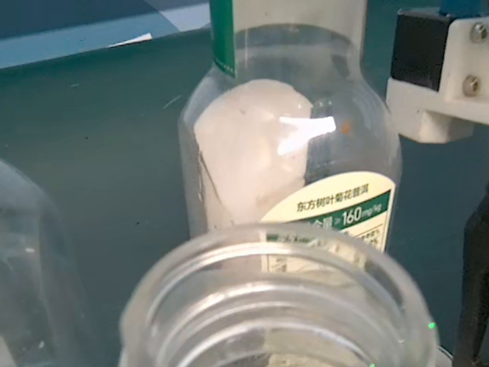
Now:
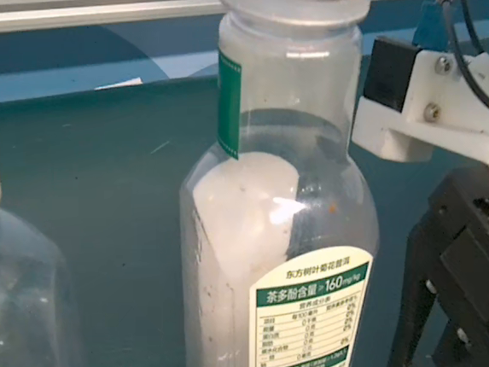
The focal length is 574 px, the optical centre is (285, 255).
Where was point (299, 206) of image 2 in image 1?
[312, 130]
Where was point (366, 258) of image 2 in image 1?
[387, 186]
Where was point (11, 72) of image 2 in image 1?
[17, 35]
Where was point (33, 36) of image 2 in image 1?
out of view
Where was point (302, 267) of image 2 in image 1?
[315, 197]
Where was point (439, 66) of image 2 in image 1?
moved
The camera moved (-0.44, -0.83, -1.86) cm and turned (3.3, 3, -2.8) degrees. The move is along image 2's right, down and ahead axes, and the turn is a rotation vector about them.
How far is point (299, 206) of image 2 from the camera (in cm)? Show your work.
In image 1: (312, 130)
Lens distortion: small, but non-square pixels can throw off triangulation
Depth ≈ 16.6 cm
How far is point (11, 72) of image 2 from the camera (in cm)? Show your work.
In image 1: (17, 35)
Lens distortion: small, but non-square pixels can throw off triangulation
Depth ≈ 50.5 cm
